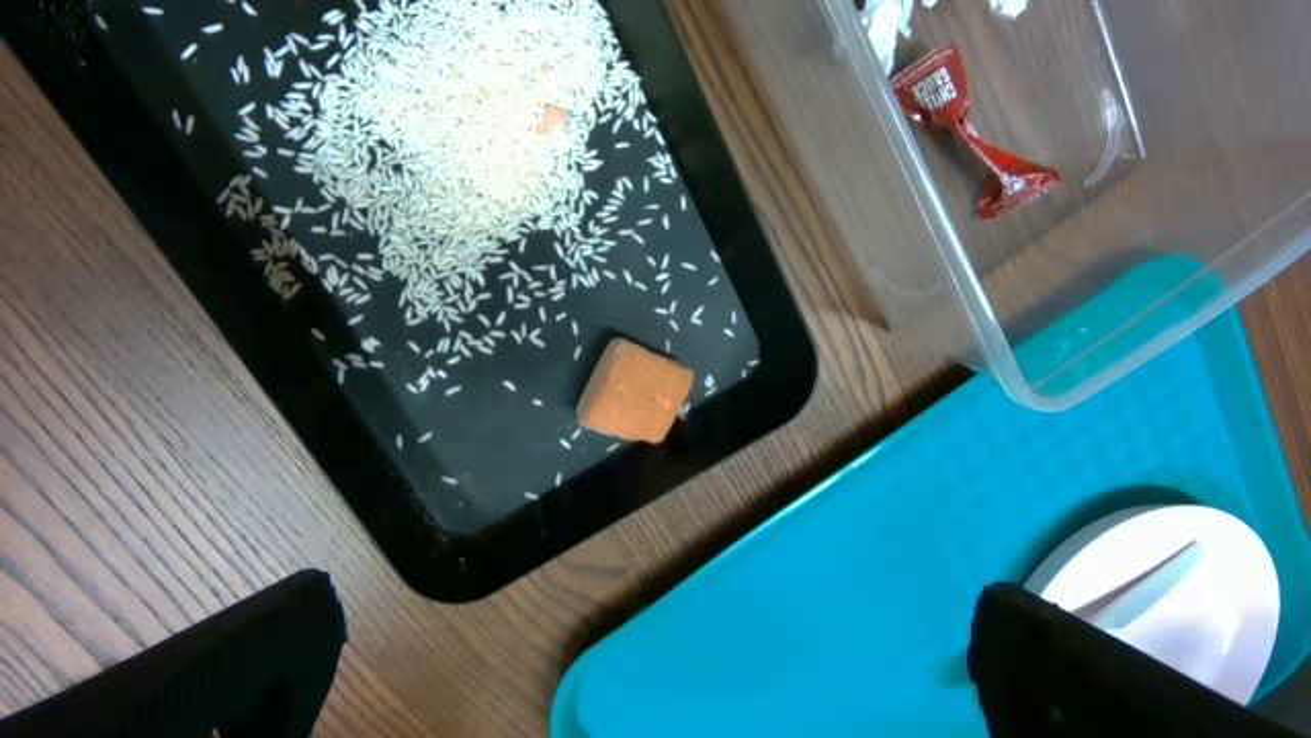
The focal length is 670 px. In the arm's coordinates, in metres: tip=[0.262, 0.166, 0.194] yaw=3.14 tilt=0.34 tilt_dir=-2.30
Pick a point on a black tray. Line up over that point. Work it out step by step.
Black tray: pixel (476, 505)
Where the gripper would land: (549, 357)
Error right in the image ~ -0.034 m
Error up in the image ~ -0.065 m
Image right, in the arm's axes = (cos(yaw), sin(yaw)) = (cos(3.14), sin(3.14)) = (-1.000, 0.002)
Image up, in the arm's axes = (-sin(yaw), cos(yaw)) = (-0.002, -1.000)
Move = error right * image right + error up * image up = -0.034 * (-1.000, 0.002) + (-0.065) * (-0.002, -1.000) = (0.034, 0.065) m
New position = tip + move = (0.262, 0.166) + (0.034, 0.065) = (0.296, 0.231) m
Distance to move = sqrt(0.034**2 + 0.065**2) = 0.073 m
Lined up before moving (within 0.02 m)? 0.073 >= 0.02, so no
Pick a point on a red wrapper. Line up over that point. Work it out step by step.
Red wrapper: pixel (931, 85)
Where the gripper would land: (549, 357)
Error right in the image ~ 0.160 m
Error up in the image ~ 0.114 m
Image right, in the arm's axes = (cos(yaw), sin(yaw)) = (cos(3.14), sin(3.14)) = (-1.000, 0.002)
Image up, in the arm's axes = (-sin(yaw), cos(yaw)) = (-0.002, -1.000)
Move = error right * image right + error up * image up = 0.160 * (-1.000, 0.002) + 0.114 * (-0.002, -1.000) = (-0.160, -0.114) m
New position = tip + move = (0.262, 0.166) + (-0.160, -0.114) = (0.102, 0.052) m
Distance to move = sqrt((-0.160)**2 + (-0.114)**2) = 0.196 m
Lined up before moving (within 0.02 m)? 0.196 >= 0.02, so no
